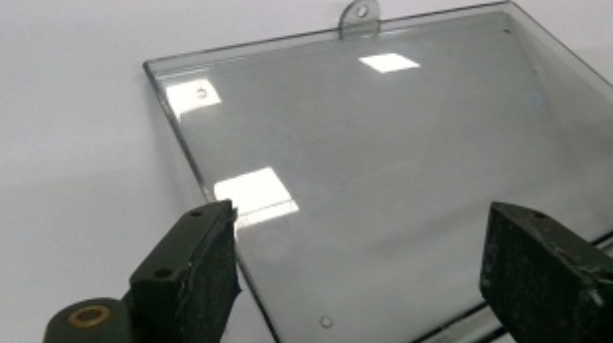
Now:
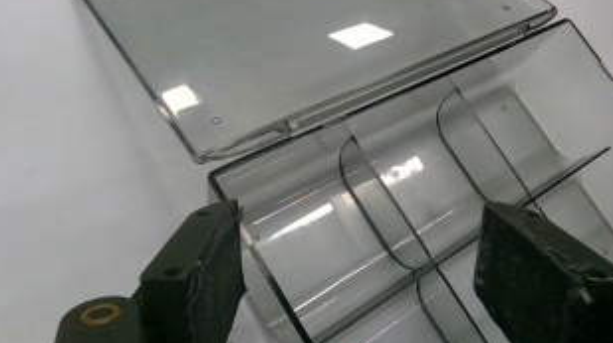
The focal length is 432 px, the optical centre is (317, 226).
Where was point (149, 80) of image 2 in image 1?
hidden
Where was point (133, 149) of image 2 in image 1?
hidden
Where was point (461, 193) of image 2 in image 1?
out of view
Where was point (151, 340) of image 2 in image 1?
on the gripper
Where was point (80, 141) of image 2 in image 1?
hidden
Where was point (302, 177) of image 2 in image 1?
out of view
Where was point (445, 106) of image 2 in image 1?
hidden
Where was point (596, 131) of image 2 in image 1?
out of view
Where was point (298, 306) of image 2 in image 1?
out of view
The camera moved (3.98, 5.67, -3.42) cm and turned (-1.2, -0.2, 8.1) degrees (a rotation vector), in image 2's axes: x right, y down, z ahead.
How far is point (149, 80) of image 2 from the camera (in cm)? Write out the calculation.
Match in image 1: hidden, so can't triangulate
Depth ≈ 18.0 cm
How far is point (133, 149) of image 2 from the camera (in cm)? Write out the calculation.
Match in image 1: hidden, so can't triangulate
Depth ≈ 16.9 cm
